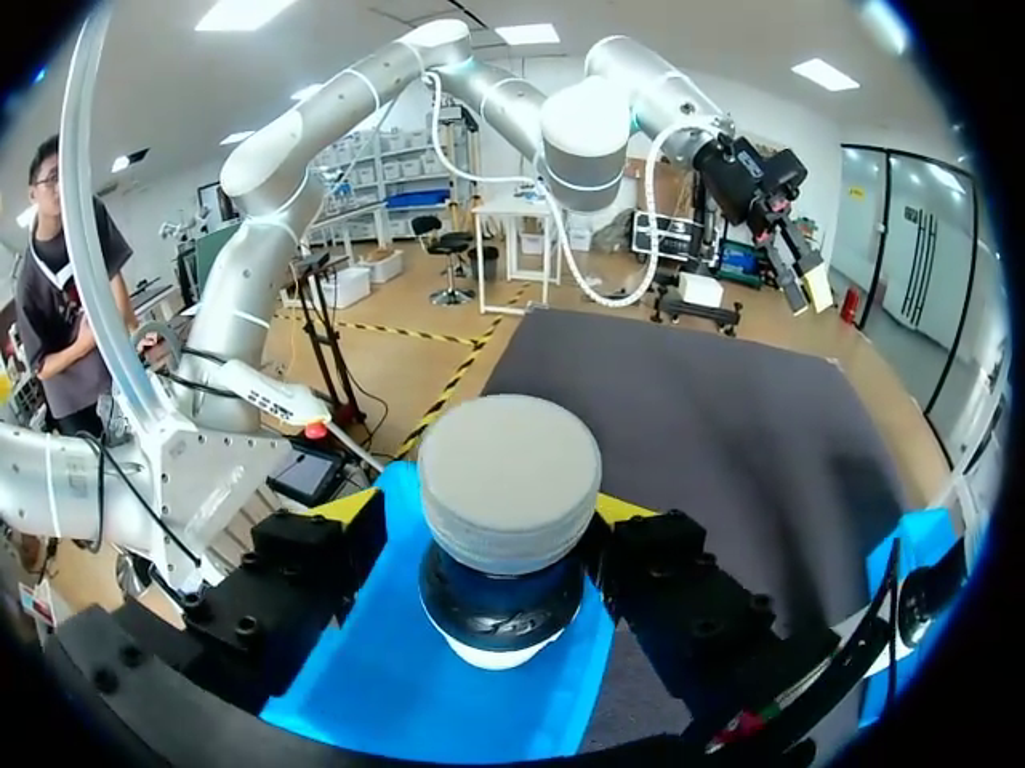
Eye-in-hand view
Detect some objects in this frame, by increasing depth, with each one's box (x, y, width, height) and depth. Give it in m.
white table: [472, 195, 90, 120], 1.939 m
black stool: [412, 216, 64, 90], 2.342 m
white plastic bin: [324, 267, 46, 42], 2.555 m
white plastic bin: [365, 251, 39, 34], 2.916 m
white plastic bin: [521, 234, 24, 20], 3.143 m
white plastic bin: [407, 130, 24, 17], 3.401 m
white plastic bin: [421, 152, 24, 24], 3.548 m
white storage shelf: [311, 126, 158, 119], 3.703 m
white plastic bin: [569, 229, 24, 22], 3.715 m
blue plastic bin: [388, 187, 62, 21], 3.744 m

